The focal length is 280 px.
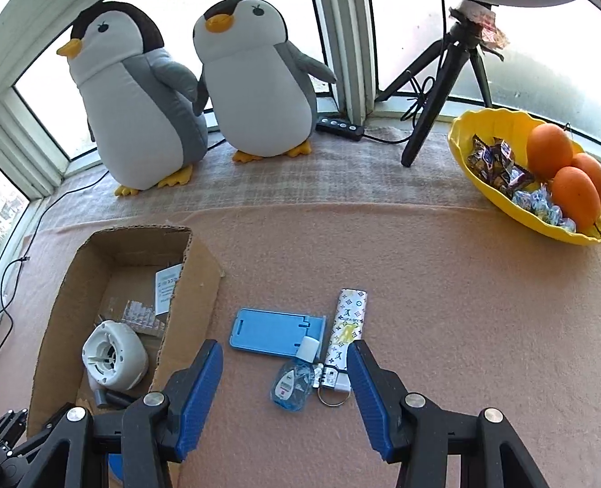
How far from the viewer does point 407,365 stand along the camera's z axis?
0.188 meters

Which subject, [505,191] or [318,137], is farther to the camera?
[318,137]

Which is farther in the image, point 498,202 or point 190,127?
point 190,127

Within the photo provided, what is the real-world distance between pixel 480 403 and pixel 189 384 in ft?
0.693

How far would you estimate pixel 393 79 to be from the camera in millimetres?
338

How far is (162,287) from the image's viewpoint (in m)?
0.227

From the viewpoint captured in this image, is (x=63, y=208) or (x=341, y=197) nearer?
(x=341, y=197)

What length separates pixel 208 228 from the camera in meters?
0.298

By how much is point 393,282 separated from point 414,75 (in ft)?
0.822

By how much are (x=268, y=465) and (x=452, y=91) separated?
20.64 inches

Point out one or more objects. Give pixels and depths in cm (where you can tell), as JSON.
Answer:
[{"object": "cardboard box", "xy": [192, 303], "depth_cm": 20.0}, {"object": "patterned white tube", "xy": [345, 325], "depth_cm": 20.4}, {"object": "blue phone stand", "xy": [273, 332], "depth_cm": 21.6}, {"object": "small clear blue bottle", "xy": [291, 382]}, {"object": "desk", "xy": [440, 321], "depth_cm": 20.3}]

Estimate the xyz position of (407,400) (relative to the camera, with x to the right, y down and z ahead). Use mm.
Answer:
(33, 46, 70)

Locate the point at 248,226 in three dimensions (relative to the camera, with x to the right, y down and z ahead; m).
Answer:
(-0.054, -0.019, 0.289)

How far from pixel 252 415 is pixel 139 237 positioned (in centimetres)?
19.6

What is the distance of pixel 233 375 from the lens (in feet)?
0.672

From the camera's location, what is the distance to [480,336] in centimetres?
18.8

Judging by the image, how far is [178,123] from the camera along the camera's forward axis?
31.2cm

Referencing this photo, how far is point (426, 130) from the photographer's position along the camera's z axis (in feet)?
0.888
